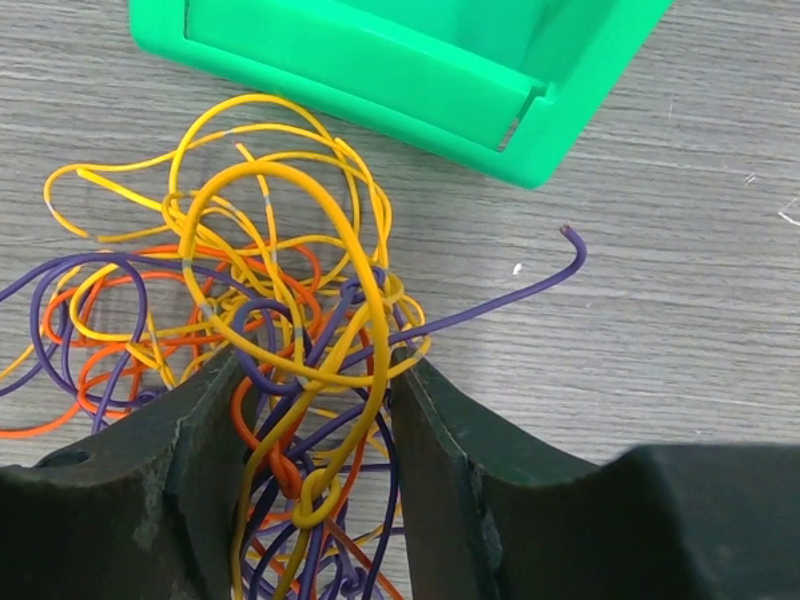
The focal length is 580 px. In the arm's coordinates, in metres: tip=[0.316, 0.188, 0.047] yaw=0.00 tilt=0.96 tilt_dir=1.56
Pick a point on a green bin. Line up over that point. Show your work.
Green bin: pixel (365, 50)
Going straight down, the gripper lands at: (321, 357)
Offset right in the image ≈ 0.010 m
Offset up in the image ≈ 0.077 m
Image right, in the arm's axes = (cos(yaw), sin(yaw)) = (cos(0.00), sin(0.00)) = (1.000, 0.000)
Image up, in the arm's axes = (-sin(yaw), cos(yaw)) = (0.000, 1.000)
Move = offset right × image right + offset up × image up = 0.010 × (1.000, 0.000) + 0.077 × (0.000, 1.000) = (0.010, 0.077) m
Goal = tip + move = (0.316, 0.188) + (0.010, 0.077) = (0.326, 0.265) m
Distance to move = √(0.010² + 0.077²) = 0.078 m
Already lined up (within 0.02 m)? 0.078 ≥ 0.02, so no
